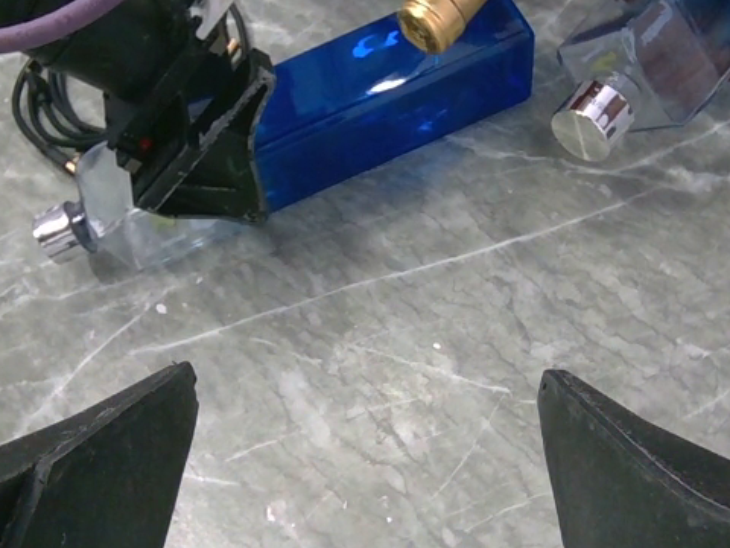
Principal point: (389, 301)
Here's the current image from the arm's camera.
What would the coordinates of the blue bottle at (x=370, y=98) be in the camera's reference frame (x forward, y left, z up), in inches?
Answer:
(14.8, 0.4, 4.5)
